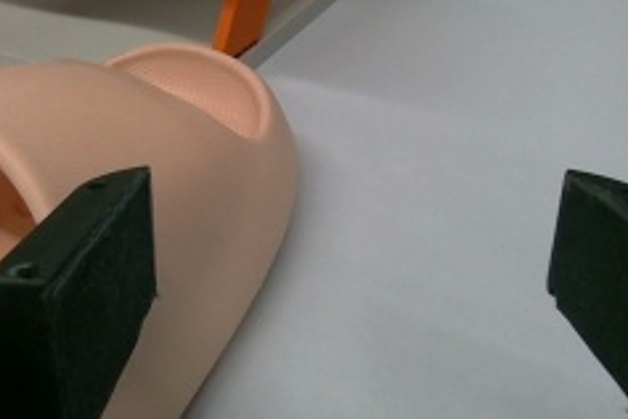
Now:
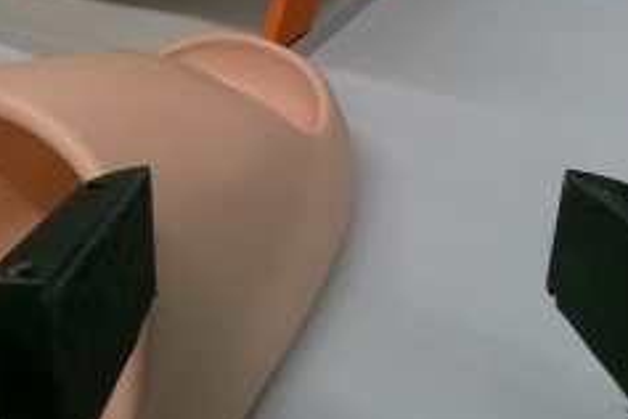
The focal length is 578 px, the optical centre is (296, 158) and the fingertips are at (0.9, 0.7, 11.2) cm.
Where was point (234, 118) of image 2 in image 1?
[176, 125]
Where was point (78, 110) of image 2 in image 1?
[17, 120]
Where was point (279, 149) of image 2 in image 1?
[220, 155]
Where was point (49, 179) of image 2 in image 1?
out of view
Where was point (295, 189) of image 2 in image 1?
[232, 192]
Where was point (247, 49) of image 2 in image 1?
[193, 58]
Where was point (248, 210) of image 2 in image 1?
[182, 211]
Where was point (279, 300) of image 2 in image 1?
[218, 299]
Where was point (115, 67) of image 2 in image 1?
[52, 76]
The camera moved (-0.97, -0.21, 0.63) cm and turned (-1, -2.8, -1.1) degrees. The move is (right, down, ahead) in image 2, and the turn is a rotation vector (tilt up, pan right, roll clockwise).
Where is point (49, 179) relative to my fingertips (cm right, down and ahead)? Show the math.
Match in image 1: out of view, so can't triangulate
Depth: about 18.2 cm
Right of the camera = (x - centre x) * depth / focal length = (49 - 296) * 18.2 / 578 = -7.8 cm
Down from the camera = (y - centre y) * depth / focal length = (179 - 158) * 18.2 / 578 = 0.7 cm
Offset = (right, down, depth) - fingertips = (-7.8, 0.7, 18.2) - (0.9, 0.7, 11.2) = (-8.7, 0.0, 7.0) cm
Is that point where the fingertips would close? no
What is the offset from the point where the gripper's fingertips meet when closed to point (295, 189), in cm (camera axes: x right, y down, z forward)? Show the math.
Match in image 1: (232, 192)
Lens distortion: small
With the camera's turn undone = (232, 192) rotated by (1, 2.8, 1.1) degrees = (260, 181)
Disparity in x = 260 - 295 = -35 px
Pixels from centre = 260 - 296 = -36 px
Depth = (focal length * move right - pixels from centre * move ahead) / disparity = (578 * (-0.97) - (-36) * 0.63) / (-35) = (-560.66 - (-22.68)) / (-35) = -537.98 / (-35) = 15.4 cm
Right of the camera = (x - centre x) * depth / focal length = (295 - 296) * 15.4 / 578 = 0.0 cm
Down from the camera = (y - centre y) * depth / focal length = (189 - 158) * 15.4 / 578 = 0.8 cm
Offset = (right, down, depth) - fingertips = (0.0, 0.8, 15.4) - (0.9, 0.7, 11.2) = (-0.9, 0.1, 4.2) cm
Is that point where the fingertips would close? no
